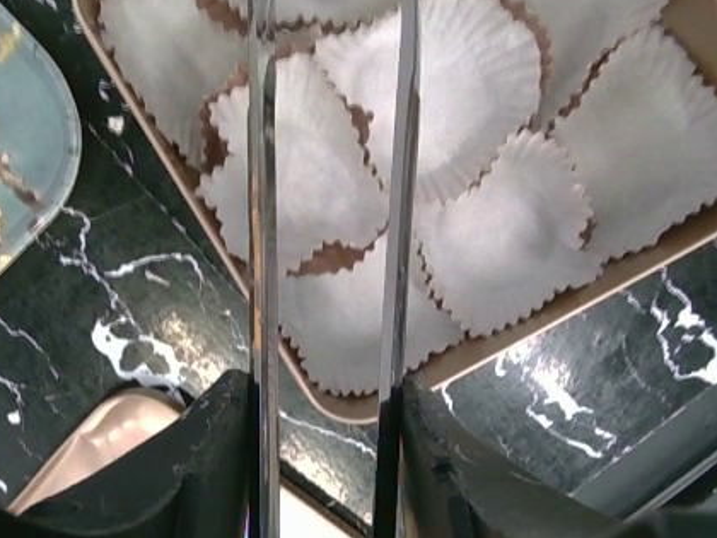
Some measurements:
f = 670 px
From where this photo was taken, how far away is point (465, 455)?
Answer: Around 9.5 cm
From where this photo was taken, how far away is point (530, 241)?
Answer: Around 26.1 cm
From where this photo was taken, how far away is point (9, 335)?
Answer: Around 27.9 cm
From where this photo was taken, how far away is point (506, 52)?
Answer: Around 25.1 cm
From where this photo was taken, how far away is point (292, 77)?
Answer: Around 24.7 cm
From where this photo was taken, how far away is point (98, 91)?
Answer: Around 26.5 cm
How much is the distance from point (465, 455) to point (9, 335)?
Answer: Around 24.7 cm
